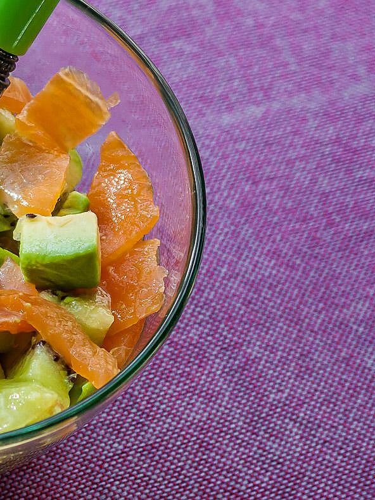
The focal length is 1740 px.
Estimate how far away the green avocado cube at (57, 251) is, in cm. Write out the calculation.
Opposite edges: (18, 252), (100, 252)
Real size: about 1.9 cm
Size in the image = 100 - 18 = 82 px
Distance from the camera = focal length * real size / size in the image = 1740 * 1.9 / 82 = 40.3 cm
